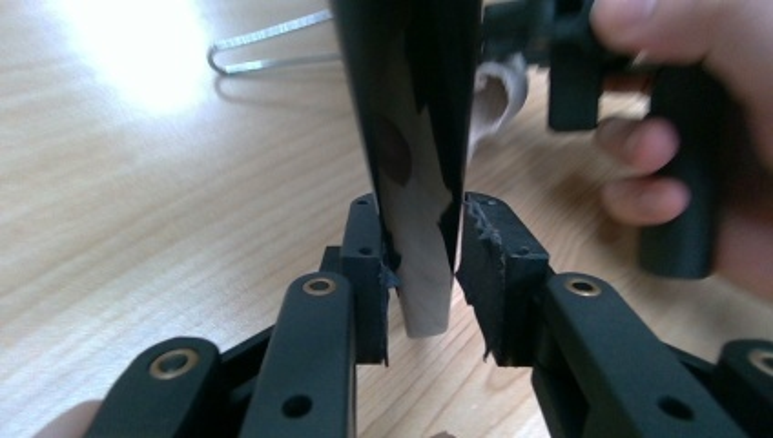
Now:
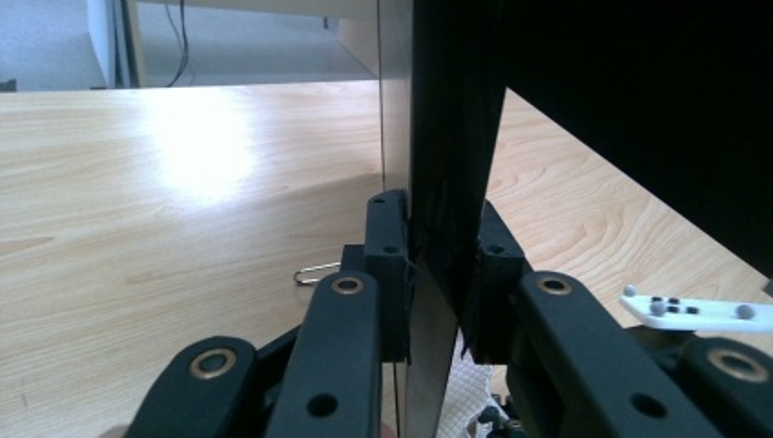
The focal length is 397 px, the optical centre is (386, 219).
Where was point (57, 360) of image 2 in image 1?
out of view
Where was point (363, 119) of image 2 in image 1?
out of view
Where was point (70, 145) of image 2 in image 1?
out of view
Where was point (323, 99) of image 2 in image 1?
out of view
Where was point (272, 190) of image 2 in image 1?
out of view
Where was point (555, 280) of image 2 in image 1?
on the gripper
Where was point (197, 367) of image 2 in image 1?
on the gripper
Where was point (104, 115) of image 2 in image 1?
out of view
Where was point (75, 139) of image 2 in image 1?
out of view
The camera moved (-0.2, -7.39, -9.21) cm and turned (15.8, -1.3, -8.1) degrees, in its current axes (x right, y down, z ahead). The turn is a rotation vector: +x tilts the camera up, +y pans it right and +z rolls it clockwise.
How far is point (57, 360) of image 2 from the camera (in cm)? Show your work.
Same point in image 1: out of view, so can't triangulate
Depth ≈ 21.7 cm
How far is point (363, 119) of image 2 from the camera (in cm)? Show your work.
Same point in image 1: out of view, so can't triangulate
Depth ≈ 49.0 cm
